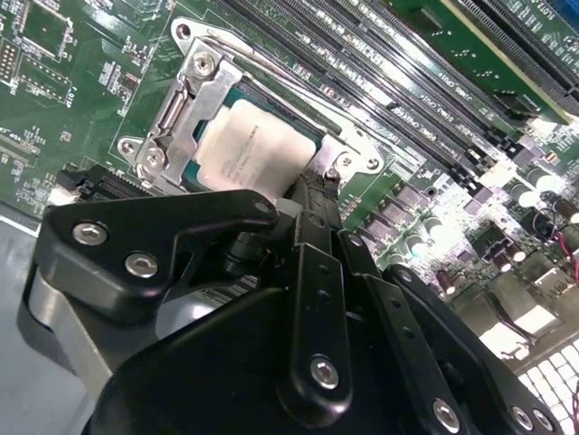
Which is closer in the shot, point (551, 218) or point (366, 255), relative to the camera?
point (366, 255)

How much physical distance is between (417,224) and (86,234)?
14.9cm

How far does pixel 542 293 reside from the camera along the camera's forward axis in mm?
173

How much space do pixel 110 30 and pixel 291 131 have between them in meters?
0.08

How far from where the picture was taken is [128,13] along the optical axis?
13.4 cm

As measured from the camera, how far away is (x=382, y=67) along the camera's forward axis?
0.457ft

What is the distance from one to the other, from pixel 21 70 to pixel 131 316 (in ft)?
0.45

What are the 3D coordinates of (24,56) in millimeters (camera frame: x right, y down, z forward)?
(-105, -64, 142)

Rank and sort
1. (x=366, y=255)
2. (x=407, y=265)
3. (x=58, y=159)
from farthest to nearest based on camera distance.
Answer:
(x=407, y=265)
(x=58, y=159)
(x=366, y=255)

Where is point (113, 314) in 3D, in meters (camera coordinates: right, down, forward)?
(-0.032, 0.018, 0.066)

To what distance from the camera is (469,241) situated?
0.18 metres

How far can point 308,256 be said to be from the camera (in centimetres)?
9.3

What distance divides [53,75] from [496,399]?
186 mm

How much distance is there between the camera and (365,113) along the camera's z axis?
149mm

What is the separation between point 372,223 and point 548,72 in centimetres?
8.9

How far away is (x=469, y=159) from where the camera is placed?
152 millimetres

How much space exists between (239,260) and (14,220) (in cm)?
13.7

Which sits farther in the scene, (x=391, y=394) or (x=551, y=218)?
(x=551, y=218)

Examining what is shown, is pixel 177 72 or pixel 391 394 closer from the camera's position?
pixel 391 394

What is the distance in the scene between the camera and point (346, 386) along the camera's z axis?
0.204 feet

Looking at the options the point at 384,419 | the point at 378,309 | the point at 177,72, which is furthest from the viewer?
the point at 177,72

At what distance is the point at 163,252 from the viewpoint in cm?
7.4

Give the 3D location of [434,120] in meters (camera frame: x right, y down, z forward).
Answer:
(0.061, -0.039, 0.149)
